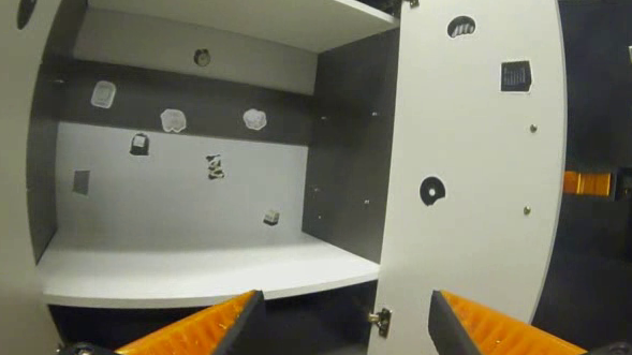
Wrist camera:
> Given 800 mm, is the cabinet @ [201, 185] nearer the camera than that?
yes
> How far back from the lens is the surface at [513, 108]? Use a full sentence.
The estimated depth of the surface at [513, 108] from the camera is 322 mm.
> quick q: the surface at [113, 113] under 1000 mm from the cam?
yes
> Can you tell how far the surface at [398, 85] is from the camera? Use a full sentence.
The scene depth at the surface at [398, 85] is 472 mm.
